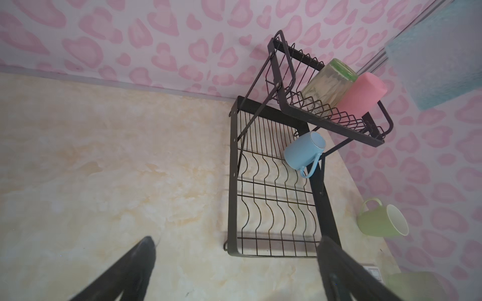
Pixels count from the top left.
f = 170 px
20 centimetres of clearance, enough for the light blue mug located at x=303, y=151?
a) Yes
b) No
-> a
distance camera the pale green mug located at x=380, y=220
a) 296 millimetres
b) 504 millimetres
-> b
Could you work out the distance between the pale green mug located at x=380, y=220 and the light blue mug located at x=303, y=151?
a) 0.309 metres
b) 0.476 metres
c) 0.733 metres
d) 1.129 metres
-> a
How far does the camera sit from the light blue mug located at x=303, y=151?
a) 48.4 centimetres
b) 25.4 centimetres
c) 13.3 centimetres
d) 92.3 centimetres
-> a
